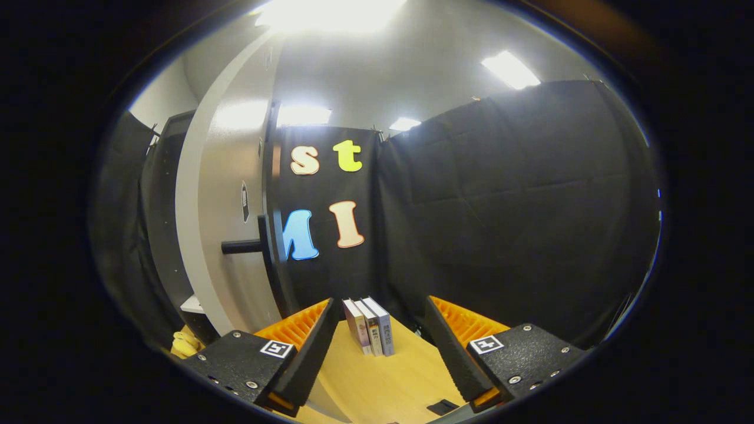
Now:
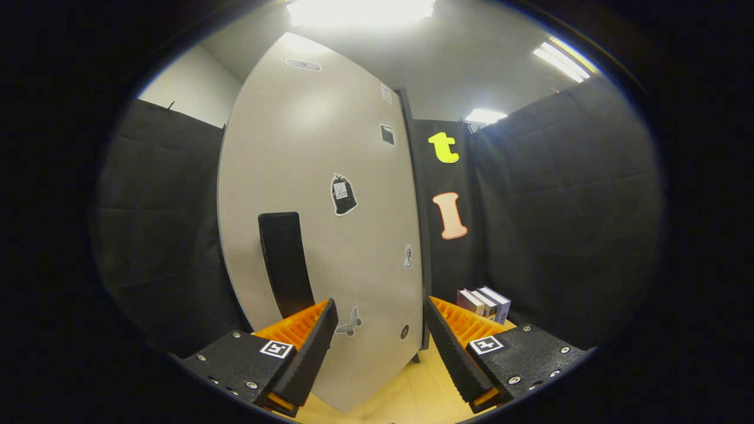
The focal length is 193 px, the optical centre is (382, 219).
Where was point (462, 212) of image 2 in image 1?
[360, 221]
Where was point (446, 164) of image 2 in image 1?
[347, 173]
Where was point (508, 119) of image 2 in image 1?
[419, 128]
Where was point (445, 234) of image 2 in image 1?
[341, 243]
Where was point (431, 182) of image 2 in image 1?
[329, 191]
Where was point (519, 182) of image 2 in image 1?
[420, 191]
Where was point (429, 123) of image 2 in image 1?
[337, 130]
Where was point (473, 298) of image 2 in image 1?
[354, 309]
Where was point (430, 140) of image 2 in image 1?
[335, 148]
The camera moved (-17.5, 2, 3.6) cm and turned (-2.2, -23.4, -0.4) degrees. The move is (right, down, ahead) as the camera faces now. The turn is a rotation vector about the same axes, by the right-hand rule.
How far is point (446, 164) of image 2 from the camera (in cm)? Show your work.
In image 1: (347, 173)
Lens distortion: too large to triangulate
Depth ≈ 145.5 cm
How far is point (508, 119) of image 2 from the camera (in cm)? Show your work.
In image 1: (419, 128)
Lens distortion: too large to triangulate
Depth ≈ 108.3 cm
